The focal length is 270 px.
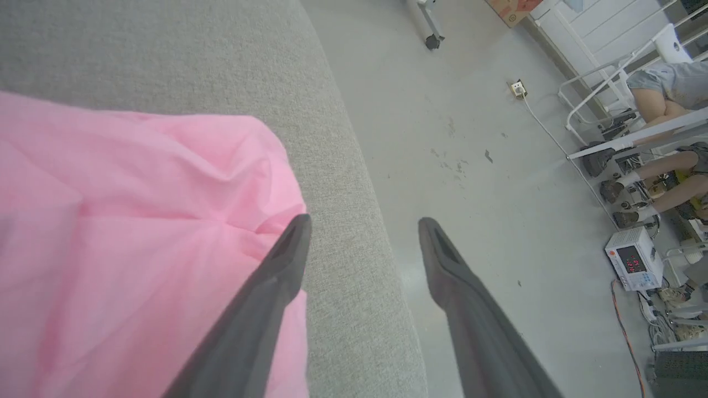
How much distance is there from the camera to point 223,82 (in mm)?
185

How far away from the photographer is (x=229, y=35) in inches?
7.96

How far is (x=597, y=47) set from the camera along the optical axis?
5.857 feet

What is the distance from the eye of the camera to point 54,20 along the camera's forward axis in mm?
134
